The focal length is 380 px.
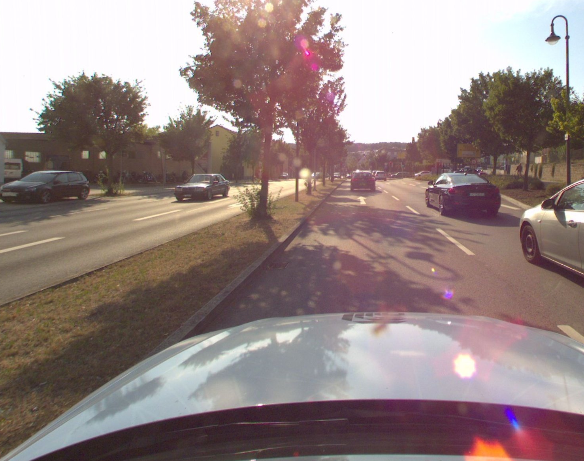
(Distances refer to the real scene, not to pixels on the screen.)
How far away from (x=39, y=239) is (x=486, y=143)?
97.0ft

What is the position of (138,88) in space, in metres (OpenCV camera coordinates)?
(-9.04, -8.57, 24.46)

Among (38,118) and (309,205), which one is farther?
(38,118)

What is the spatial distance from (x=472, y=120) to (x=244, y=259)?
85.4 feet

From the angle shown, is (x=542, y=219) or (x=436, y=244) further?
(x=436, y=244)

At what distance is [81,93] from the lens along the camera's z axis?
22.8m

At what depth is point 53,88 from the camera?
24848 mm

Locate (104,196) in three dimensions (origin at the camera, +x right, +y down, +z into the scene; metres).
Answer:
(-10.81, -2.22, 25.56)

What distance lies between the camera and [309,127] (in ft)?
67.1

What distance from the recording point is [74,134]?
22.6 m

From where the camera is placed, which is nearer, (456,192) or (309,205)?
(456,192)

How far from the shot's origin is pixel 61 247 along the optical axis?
9.21 m

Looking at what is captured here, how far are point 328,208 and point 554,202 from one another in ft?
35.5

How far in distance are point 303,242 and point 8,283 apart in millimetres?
4564

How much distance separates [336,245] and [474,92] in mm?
25636

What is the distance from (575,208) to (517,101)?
1642cm

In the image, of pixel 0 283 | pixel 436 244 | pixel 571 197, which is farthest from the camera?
pixel 436 244

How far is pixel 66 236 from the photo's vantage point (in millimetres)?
10673

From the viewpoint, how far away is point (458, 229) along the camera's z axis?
903cm

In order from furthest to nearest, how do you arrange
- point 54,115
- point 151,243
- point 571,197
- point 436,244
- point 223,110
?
1. point 54,115
2. point 223,110
3. point 151,243
4. point 436,244
5. point 571,197

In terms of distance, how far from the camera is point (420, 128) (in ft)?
160

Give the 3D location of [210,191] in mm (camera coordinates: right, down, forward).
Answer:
(-4106, -2104, 21394)

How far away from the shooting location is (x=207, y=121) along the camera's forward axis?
35.9 m
